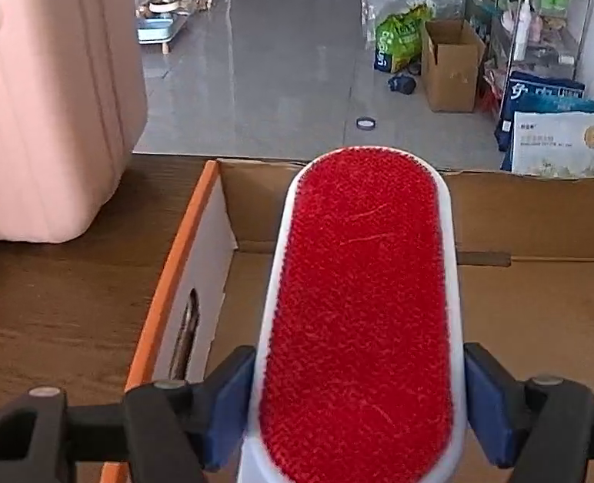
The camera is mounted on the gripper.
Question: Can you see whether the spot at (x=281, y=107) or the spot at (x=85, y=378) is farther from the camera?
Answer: the spot at (x=281, y=107)

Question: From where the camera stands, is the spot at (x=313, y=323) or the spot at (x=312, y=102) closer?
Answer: the spot at (x=313, y=323)

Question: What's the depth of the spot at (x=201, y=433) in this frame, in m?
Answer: roughly 0.097 m

